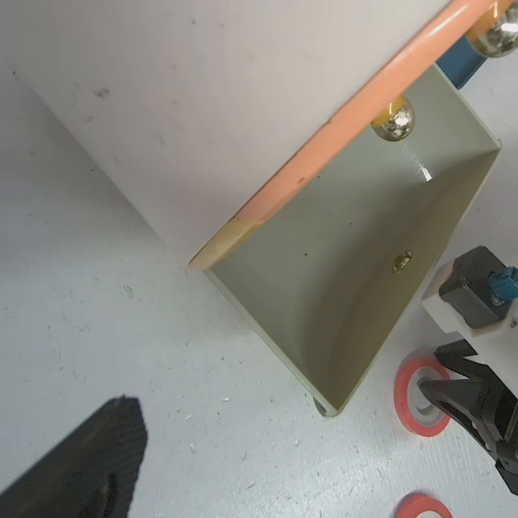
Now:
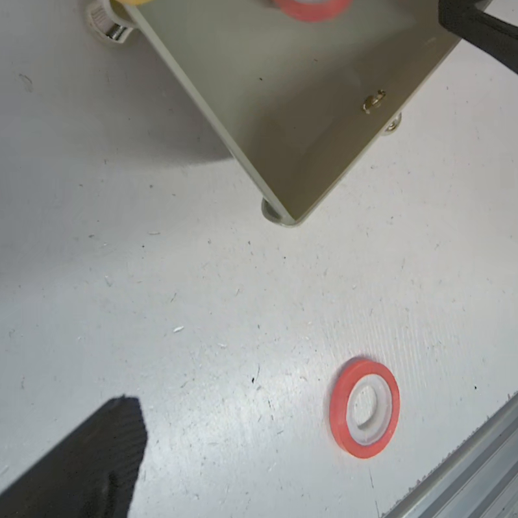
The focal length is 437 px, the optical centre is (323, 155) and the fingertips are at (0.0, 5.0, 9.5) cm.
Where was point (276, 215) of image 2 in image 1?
[322, 408]
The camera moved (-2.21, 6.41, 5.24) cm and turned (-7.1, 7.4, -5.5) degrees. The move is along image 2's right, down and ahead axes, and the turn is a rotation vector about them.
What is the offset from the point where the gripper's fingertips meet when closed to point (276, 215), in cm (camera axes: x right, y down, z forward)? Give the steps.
In image 1: (322, 408)
Lens distortion: small, but non-square pixels can throw off triangulation
Depth by eye ~ 17.6 cm
Right of the camera ~ -1.9 cm
Down from the camera ~ 2.2 cm
Offset = (right, down, depth) - fingertips = (-1.9, 2.2, 17.6) - (0.0, 5.0, 9.5) = (-1.9, -2.8, 8.1) cm
Between the fingers? no
